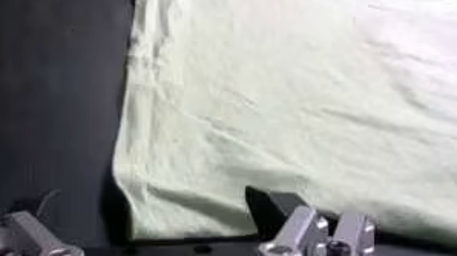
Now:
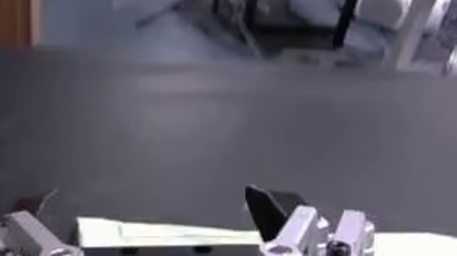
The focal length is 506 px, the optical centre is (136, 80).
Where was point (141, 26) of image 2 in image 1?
out of view
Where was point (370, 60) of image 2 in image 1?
hidden
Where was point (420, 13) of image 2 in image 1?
out of view
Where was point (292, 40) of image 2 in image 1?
out of view
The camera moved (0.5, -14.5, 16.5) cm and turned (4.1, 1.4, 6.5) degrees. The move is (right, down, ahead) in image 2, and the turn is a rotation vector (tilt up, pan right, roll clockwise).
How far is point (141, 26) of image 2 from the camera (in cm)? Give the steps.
In image 1: out of view, so can't triangulate
Depth by eye ≈ 243.3 cm
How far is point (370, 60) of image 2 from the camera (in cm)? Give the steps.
In image 1: hidden, so can't triangulate
Depth by eye ≈ 236.3 cm
